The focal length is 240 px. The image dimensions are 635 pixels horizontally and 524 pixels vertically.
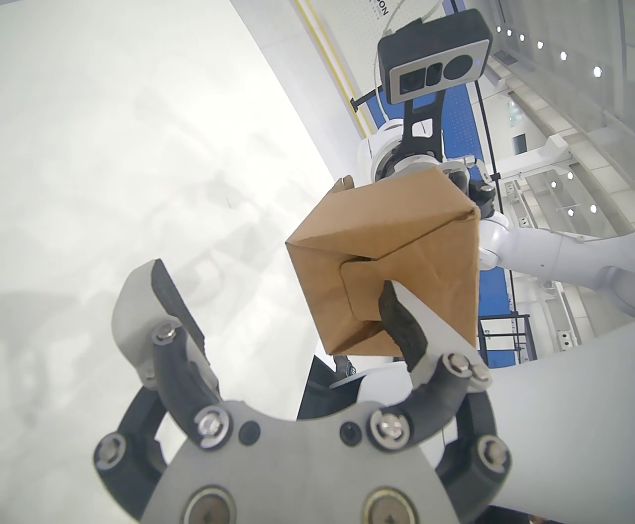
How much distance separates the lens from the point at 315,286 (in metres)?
0.128

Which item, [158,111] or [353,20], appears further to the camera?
[353,20]

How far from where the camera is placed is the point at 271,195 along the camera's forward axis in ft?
1.439

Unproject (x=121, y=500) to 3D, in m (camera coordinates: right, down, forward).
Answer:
(-0.043, 0.056, 0.050)

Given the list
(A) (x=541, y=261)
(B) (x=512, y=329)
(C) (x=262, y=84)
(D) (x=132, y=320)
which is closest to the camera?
(D) (x=132, y=320)

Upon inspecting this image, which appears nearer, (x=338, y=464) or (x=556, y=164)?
(x=338, y=464)

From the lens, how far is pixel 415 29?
145 mm

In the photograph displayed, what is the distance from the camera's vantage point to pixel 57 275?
0.195m

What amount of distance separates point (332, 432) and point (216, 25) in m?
0.589

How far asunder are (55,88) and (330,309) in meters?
0.333

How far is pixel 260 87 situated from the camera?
46.0 cm

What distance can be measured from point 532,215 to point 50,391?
6.272 metres

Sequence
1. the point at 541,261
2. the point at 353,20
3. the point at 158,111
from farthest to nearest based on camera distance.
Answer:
1. the point at 353,20
2. the point at 541,261
3. the point at 158,111

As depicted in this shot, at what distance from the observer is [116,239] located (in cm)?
23.7

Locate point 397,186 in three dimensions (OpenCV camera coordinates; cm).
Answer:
(5.4, -4.6, 13.6)

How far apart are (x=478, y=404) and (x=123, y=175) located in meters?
0.339

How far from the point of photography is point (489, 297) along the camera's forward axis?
3361 millimetres

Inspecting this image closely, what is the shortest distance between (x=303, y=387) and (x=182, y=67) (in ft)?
1.785

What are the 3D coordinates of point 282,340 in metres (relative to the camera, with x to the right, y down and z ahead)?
(-0.035, 0.126, 0.406)

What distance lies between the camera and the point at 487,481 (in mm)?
53

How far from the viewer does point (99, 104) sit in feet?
0.772

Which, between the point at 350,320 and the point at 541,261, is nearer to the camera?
the point at 350,320

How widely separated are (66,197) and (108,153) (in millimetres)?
66
